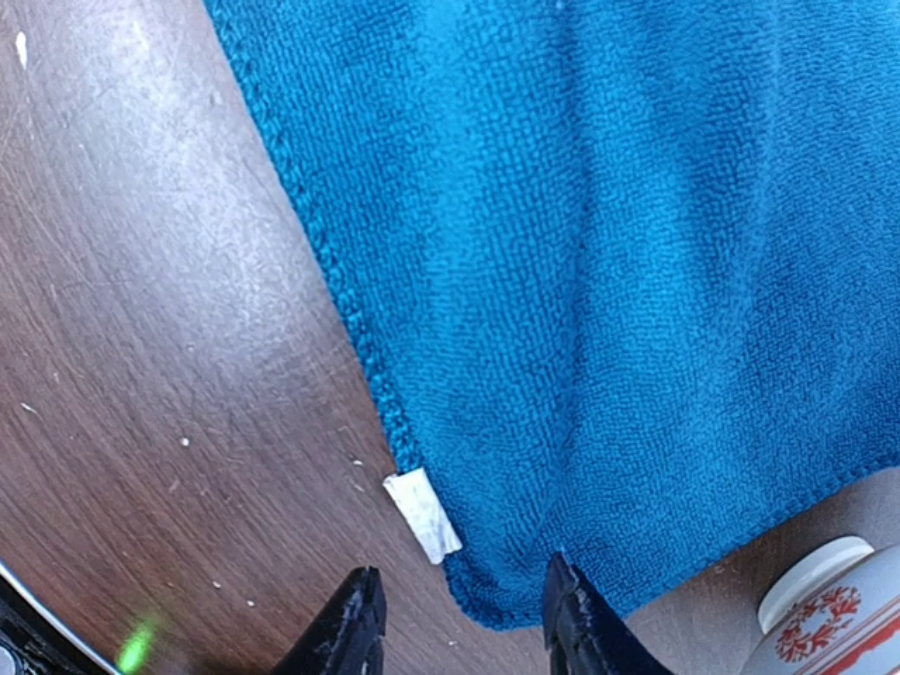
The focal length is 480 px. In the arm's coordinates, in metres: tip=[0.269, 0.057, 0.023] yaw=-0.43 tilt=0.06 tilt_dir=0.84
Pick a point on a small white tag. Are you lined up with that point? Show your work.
Small white tag: pixel (411, 491)
Going straight down, the gripper lands at: (463, 553)
Error right in the image ≈ -0.010 m
Error up in the image ≈ 0.020 m
Image right, in the arm's axes = (cos(yaw), sin(yaw)) = (cos(-0.43), sin(-0.43)) = (0.909, -0.417)
Image up, in the arm's axes = (-sin(yaw), cos(yaw)) = (0.417, 0.909)
Move = error right · image right + error up · image up = -0.010 · (0.909, -0.417) + 0.020 · (0.417, 0.909) = (-0.001, 0.022) m
Goal = tip + move = (0.269, 0.057) + (-0.001, 0.022) = (0.268, 0.079) m
Length of the move = √((-0.001)² + 0.022²) = 0.022 m
Lined up (within 0.02 m)? 0.022 ≥ 0.02, so no
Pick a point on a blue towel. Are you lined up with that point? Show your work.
Blue towel: pixel (601, 224)
Going straight down, the gripper lands at: (463, 553)
Error right in the image ≈ 0.025 m
Error up in the image ≈ 0.073 m
Image right, in the arm's axes = (cos(yaw), sin(yaw)) = (cos(-0.43), sin(-0.43)) = (0.909, -0.417)
Image up, in the arm's axes = (-sin(yaw), cos(yaw)) = (0.417, 0.909)
Move = error right · image right + error up · image up = 0.025 · (0.909, -0.417) + 0.073 · (0.417, 0.909) = (0.053, 0.056) m
Goal = tip + move = (0.269, 0.057) + (0.053, 0.056) = (0.322, 0.113) m
Length of the move = √(0.053² + 0.056²) = 0.077 m
Lined up (within 0.02 m)? 0.077 ≥ 0.02, so no
